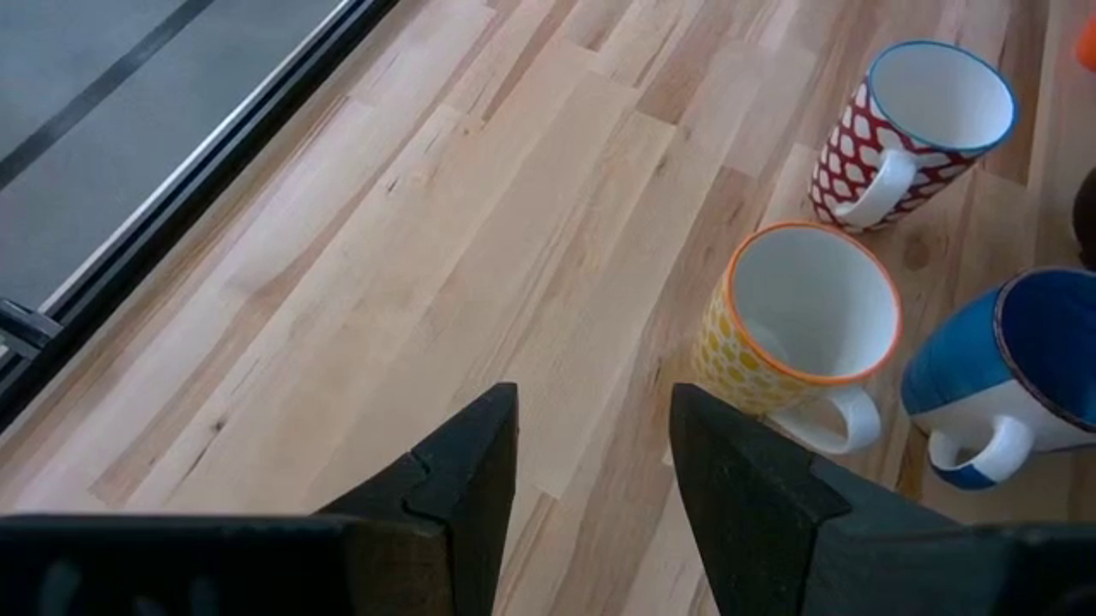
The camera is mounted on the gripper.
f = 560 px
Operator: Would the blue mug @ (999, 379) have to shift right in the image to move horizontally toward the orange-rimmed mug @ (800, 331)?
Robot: No
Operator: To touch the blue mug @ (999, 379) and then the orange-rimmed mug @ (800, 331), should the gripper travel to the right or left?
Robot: Left
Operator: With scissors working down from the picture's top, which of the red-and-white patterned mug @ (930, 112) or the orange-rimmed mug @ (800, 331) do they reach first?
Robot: The red-and-white patterned mug
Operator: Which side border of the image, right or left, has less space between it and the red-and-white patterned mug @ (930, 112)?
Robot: Right
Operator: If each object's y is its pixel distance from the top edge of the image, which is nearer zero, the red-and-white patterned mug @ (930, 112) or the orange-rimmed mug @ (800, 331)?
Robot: The red-and-white patterned mug
